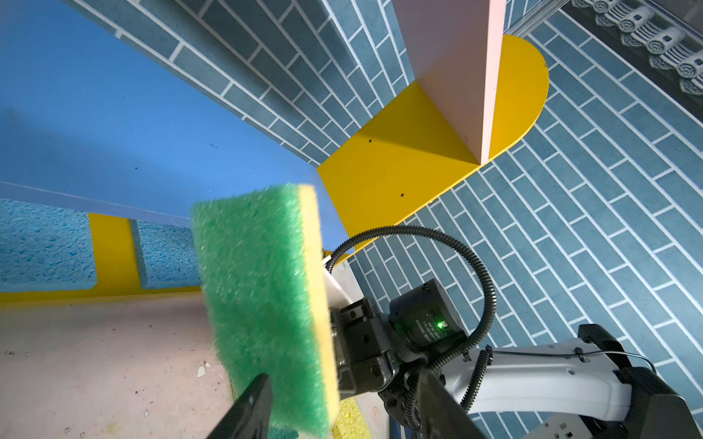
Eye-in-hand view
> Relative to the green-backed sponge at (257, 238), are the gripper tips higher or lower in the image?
Lower.
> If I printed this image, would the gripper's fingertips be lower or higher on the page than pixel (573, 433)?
Higher.
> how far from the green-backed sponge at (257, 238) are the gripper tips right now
Approximately 2.6 in.
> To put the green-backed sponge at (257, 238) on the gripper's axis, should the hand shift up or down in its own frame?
Up.
